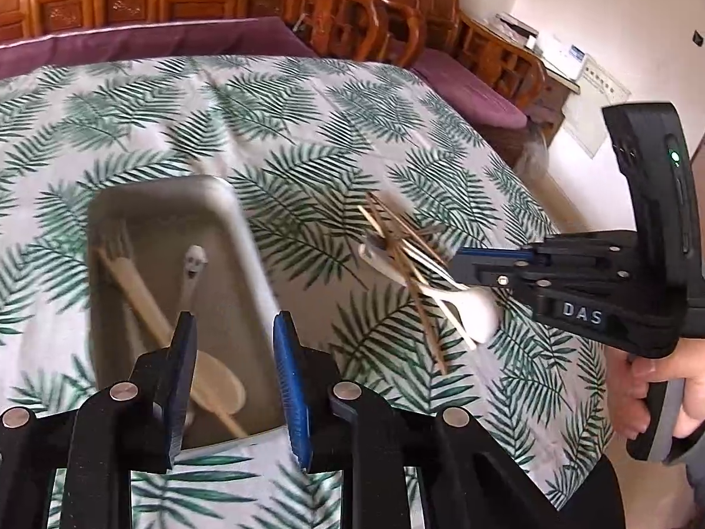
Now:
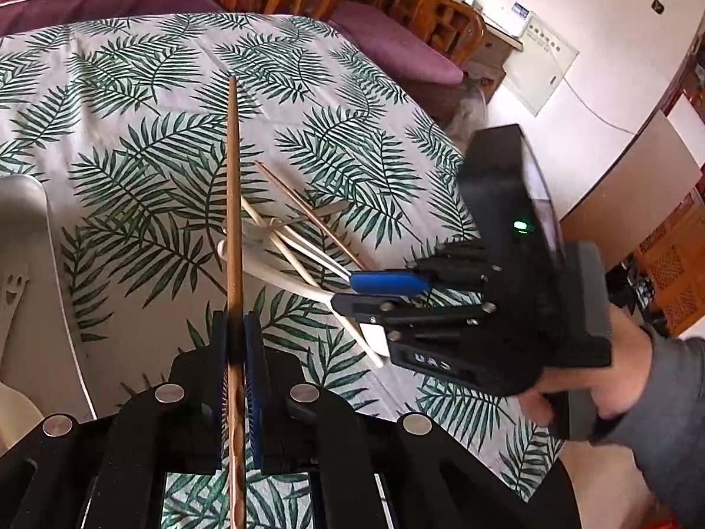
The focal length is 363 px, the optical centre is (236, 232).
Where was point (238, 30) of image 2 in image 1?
[342, 76]
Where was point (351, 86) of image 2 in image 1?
[438, 130]
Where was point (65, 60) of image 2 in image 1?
[199, 88]
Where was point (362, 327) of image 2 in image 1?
[462, 316]
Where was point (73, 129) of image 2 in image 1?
[223, 148]
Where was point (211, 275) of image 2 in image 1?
[352, 271]
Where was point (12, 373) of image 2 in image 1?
hidden
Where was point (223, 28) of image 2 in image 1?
[330, 73]
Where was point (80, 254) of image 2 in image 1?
hidden
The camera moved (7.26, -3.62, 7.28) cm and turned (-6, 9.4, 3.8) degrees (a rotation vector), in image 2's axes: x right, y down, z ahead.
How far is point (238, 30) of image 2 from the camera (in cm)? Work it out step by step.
In image 1: (342, 76)
Lens distortion: too large to triangulate
Depth by eye: about 52.5 cm
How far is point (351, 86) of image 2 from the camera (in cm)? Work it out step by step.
In image 1: (438, 130)
Lens distortion: too large to triangulate
Depth by eye: about 48.9 cm
